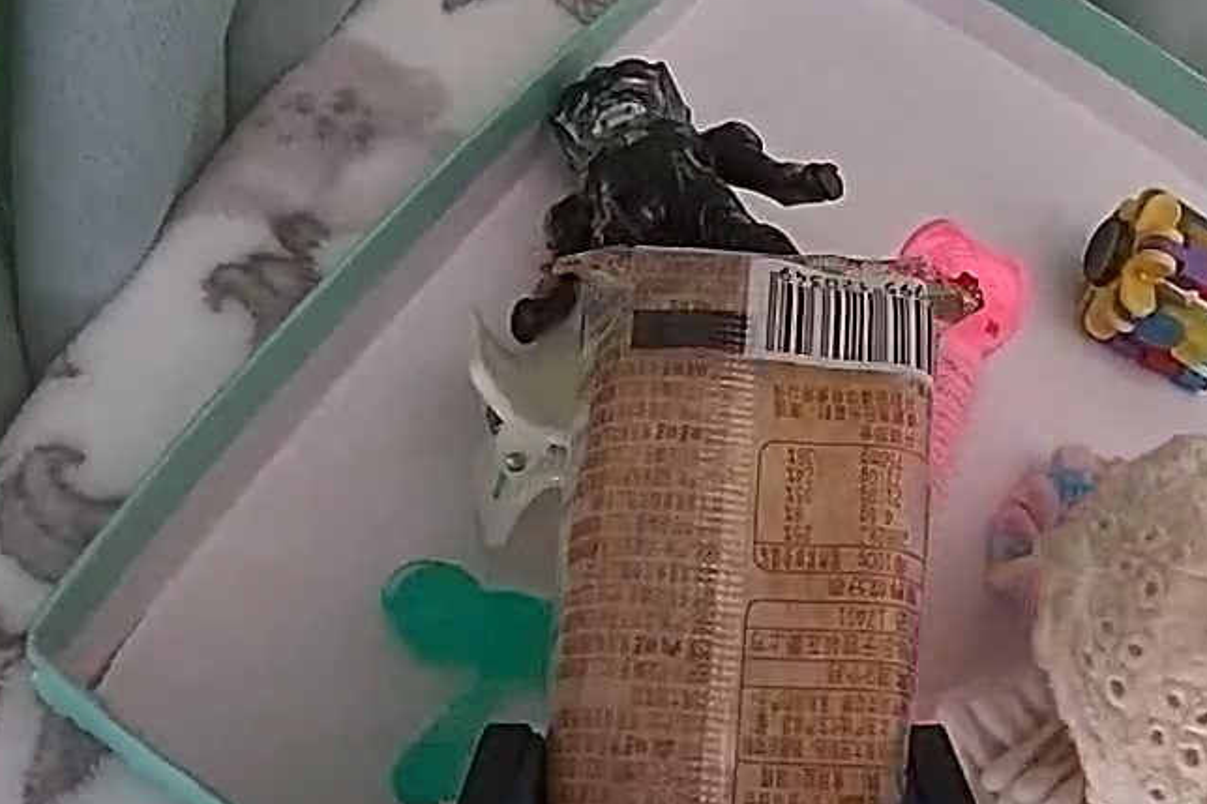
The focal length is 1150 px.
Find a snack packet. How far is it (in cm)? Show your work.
Pixel: (745, 516)
Opposite edges: (556, 655), (911, 677)
Apparent size = √((911 − 556)² + (677 − 655)²) = 356 px
Real size ≈ 3.6 cm
Distance from the camera = focal length × real size / apparent size = 1150 × 3.6 / 356 = 11.6 cm
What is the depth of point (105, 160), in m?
0.172
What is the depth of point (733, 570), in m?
0.115
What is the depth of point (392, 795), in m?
0.166
